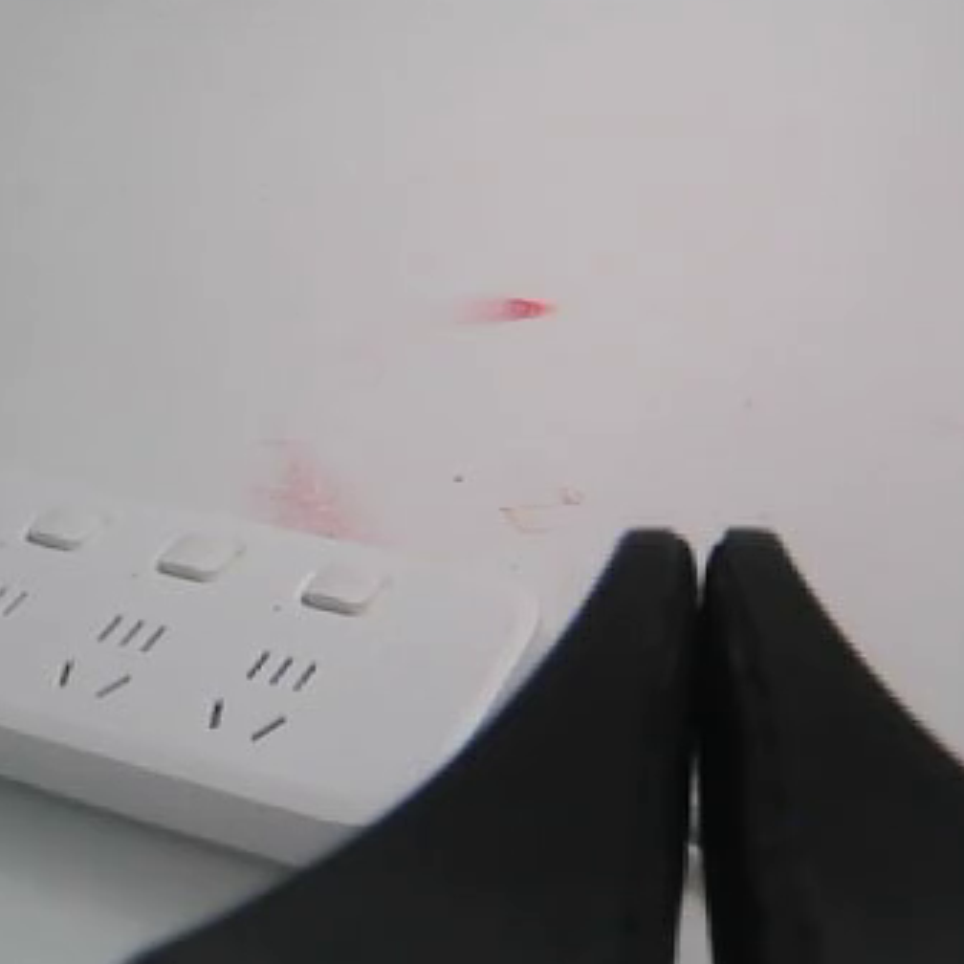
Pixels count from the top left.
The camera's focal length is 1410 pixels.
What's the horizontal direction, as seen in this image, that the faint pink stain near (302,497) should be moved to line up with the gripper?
right

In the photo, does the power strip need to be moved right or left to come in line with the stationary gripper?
right

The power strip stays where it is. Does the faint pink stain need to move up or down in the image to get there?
down

